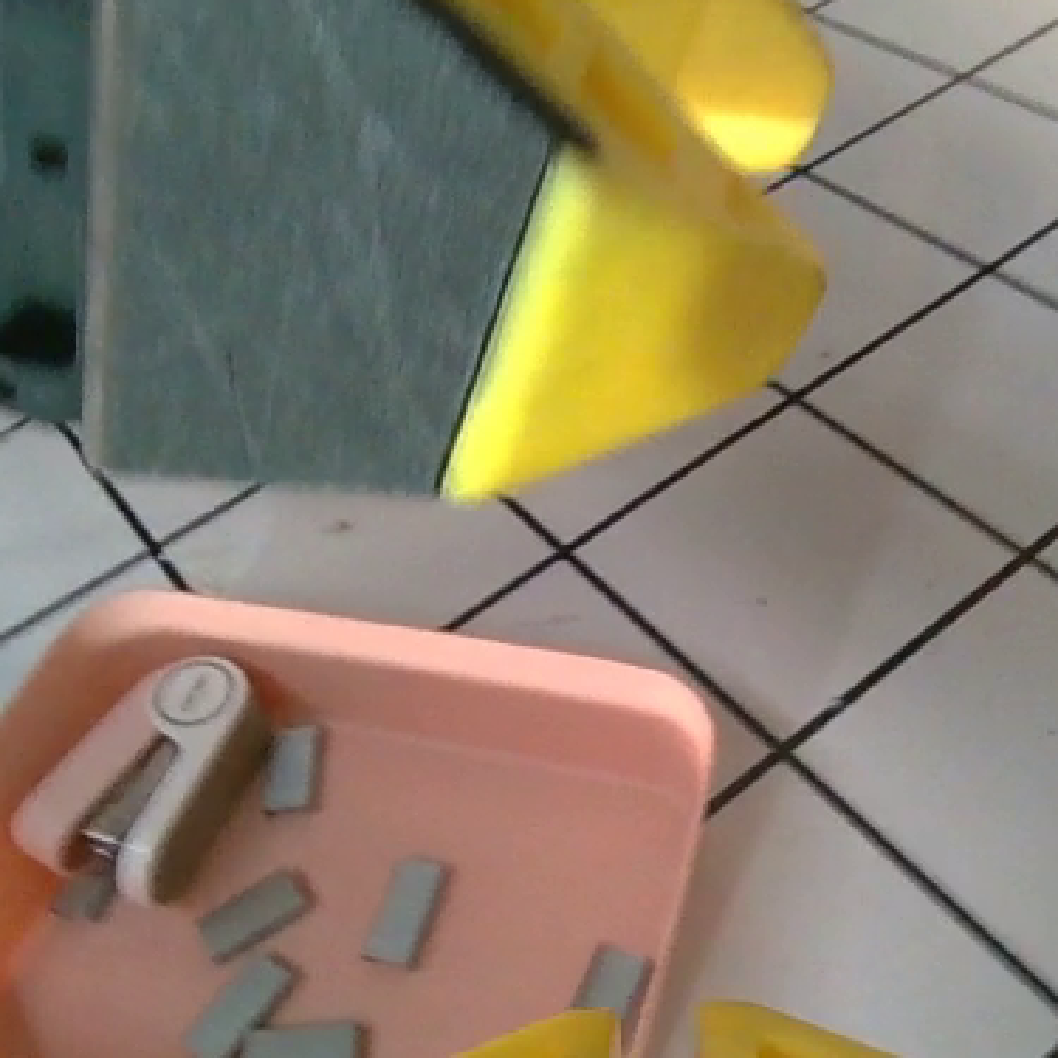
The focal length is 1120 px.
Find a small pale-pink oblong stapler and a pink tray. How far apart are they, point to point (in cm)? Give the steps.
Small pale-pink oblong stapler: at (134, 808), depth ~ 28.4 cm
Pink tray: at (540, 771), depth ~ 30.5 cm
Offset across the image ~ 10.3 cm
Depth offset = 30.5 - 28.4 = 2.1 cm
Straight-line distance = sqrt(offset across the image**2 + depth offset**2) = sqrt(10.3**2 + 2.1**2) = 10.5 cm
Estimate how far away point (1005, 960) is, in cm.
26.3
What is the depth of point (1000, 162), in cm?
45.4
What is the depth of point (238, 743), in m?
0.300
